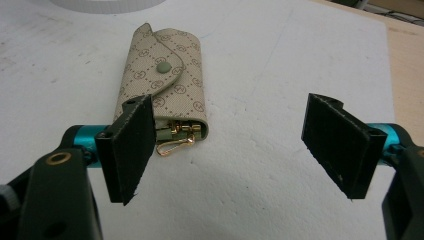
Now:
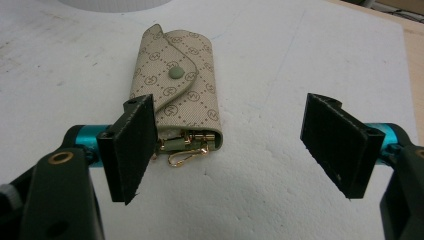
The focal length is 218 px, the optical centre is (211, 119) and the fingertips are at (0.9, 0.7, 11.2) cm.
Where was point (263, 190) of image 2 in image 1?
[247, 177]
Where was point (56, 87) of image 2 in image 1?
[50, 84]
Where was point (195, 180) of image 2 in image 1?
[182, 168]
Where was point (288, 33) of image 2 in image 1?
[275, 32]
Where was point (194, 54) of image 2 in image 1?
[182, 51]
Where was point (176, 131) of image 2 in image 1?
[163, 122]
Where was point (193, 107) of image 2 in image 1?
[180, 99]
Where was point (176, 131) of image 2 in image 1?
[163, 121]
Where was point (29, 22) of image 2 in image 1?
[24, 23]
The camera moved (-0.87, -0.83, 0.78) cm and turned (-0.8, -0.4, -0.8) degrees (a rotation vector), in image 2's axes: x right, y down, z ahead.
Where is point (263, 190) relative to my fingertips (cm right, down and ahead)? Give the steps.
Same point in image 1: (247, 177)
Lens distortion: small
Corrected for the turn = (247, 177) rotated by (0.8, 0.4, 0.8) degrees = (248, 174)
Shift in y = 174 - 190 = -16 px
Pixels from centre = 174 - 119 = 55 px
Depth = (focal length × move down - pixels from centre × move ahead) / shift = (218 × (-0.83) - 55 × 0.78) / (-16) = (-180.94 - 42.9) / (-16) = -223.84 / (-16) = 14.0 cm
Right of the camera = (x - centre x) × depth / focal length = (263 - 211) × 14.0 / 218 = 3.3 cm
Down from the camera = (y - centre y) × depth / focal length = (190 - 119) × 14.0 / 218 = 4.6 cm
Offset = (right, down, depth) - fingertips = (3.3, 4.6, 14.0) - (0.9, 0.7, 11.2) = (2.4, 3.9, 2.8) cm
Between the fingers? no
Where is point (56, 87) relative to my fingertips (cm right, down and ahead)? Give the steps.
Same point in image 1: (50, 84)
Lens distortion: small
Corrected for the turn = (50, 84) rotated by (0.8, 0.4, 0.8) degrees = (52, 79)
Shift in y = 79 - 87 = -8 px, too small to triangulate
Estimated depth ≈ 16.8 cm
Right of the camera ≈ -12.1 cm
Down from the camera ≈ -2.5 cm
Offset = (right, down, depth) - fingertips = (-12.1, -2.5, 16.8) - (0.9, 0.7, 11.2) = (-13.0, -3.2, 5.6) cm
Between the fingers? no
